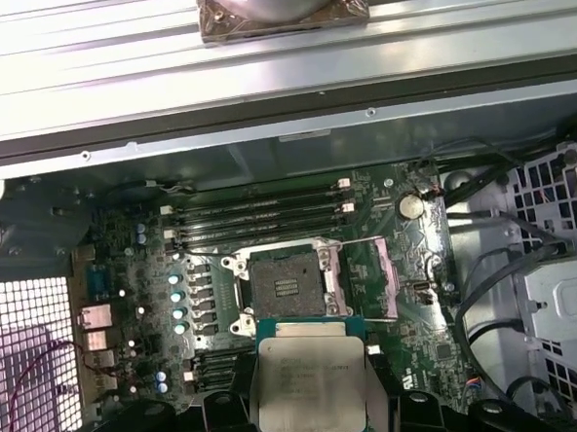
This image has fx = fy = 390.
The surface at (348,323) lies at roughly 16.3 centimeters from the camera.
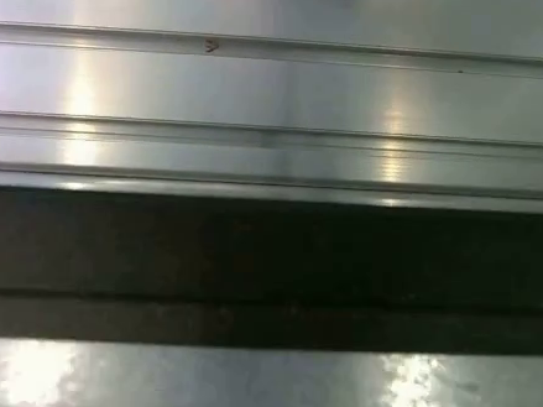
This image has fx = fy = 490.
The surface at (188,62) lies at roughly 21.7 centimeters from the camera.
